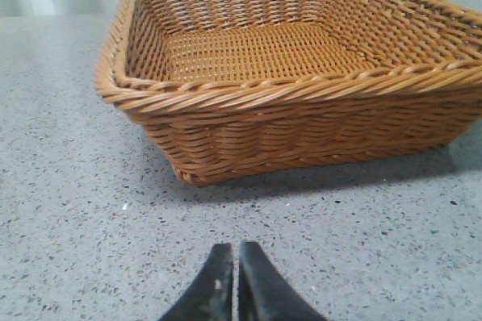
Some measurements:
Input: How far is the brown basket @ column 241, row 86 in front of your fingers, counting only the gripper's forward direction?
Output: The gripper's remaining advance to be level with the brown basket @ column 241, row 86 is 74 mm.
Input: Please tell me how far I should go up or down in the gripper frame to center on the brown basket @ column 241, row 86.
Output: For the arm to point straight at the brown basket @ column 241, row 86, its up/down shift in the tool frame is 49 mm up.
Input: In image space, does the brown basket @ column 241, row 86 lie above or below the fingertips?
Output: The brown basket @ column 241, row 86 appears above the fingertips in the shot.
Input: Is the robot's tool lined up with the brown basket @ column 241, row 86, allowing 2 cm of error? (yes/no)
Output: No.
